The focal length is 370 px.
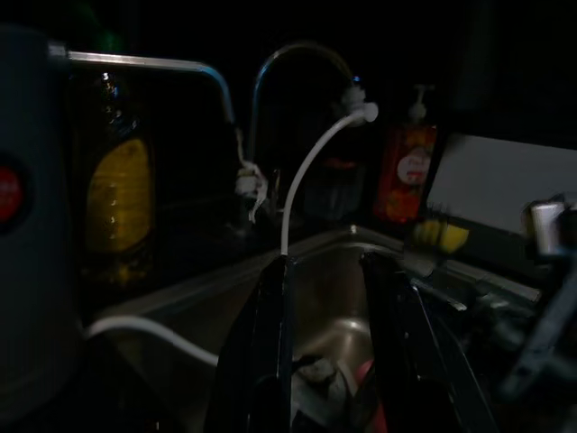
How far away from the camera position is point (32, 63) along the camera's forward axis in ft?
0.627

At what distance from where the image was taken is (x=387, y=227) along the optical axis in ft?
2.359

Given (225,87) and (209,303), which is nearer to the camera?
(225,87)

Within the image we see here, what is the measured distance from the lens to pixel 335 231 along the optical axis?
69.2 cm

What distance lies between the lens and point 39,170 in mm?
204

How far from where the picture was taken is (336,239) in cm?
67.7

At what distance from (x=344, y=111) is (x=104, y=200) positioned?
35.1 centimetres

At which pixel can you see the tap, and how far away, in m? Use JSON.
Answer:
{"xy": [274, 57], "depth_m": 0.484}

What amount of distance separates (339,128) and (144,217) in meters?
0.284

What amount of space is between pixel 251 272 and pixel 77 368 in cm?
27.0

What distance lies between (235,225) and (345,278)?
0.240m

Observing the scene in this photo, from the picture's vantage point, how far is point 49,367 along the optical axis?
0.242m

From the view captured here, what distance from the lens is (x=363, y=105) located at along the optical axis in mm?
536

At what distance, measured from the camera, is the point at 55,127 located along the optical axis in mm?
214

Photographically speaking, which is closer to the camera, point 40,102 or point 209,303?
point 40,102

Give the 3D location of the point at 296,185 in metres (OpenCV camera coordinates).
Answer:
(0.008, -0.043, 0.534)

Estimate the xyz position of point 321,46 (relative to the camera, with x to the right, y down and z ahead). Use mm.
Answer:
(42, -231, 500)

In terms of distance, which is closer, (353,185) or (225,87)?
(225,87)
